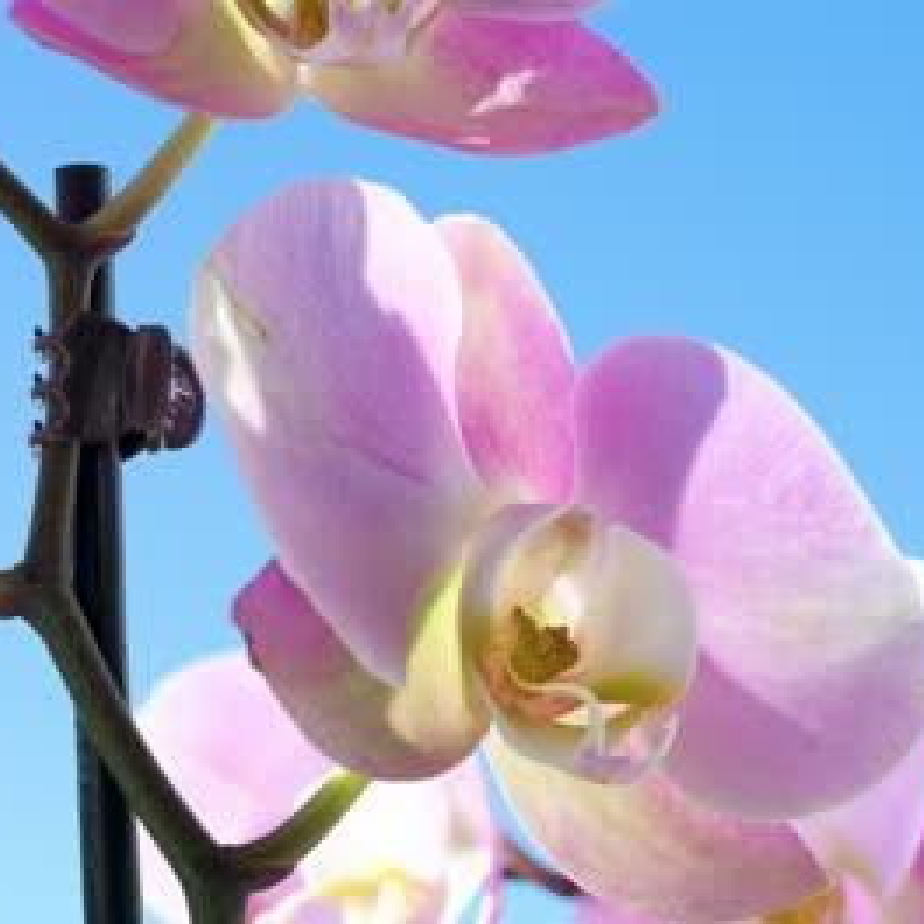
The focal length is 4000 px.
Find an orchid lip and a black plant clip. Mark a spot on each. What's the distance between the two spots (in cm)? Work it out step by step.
Orchid lip: pixel (579, 638), depth ≈ 37.4 cm
Black plant clip: pixel (117, 386), depth ≈ 39.6 cm
Gap across the image ≈ 5.2 cm
Depth gap = 39.6 - 37.4 = 2.2 cm
Distance = √(gap across the image² + depth gap²) = √(5.2² + 2.2²) = 5.6 cm
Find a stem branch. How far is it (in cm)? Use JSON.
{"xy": [299, 831], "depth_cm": 36.7}
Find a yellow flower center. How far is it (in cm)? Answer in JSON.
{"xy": [530, 663], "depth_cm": 36.8}
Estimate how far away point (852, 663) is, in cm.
36.8
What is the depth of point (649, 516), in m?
0.37
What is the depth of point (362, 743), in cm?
34.8
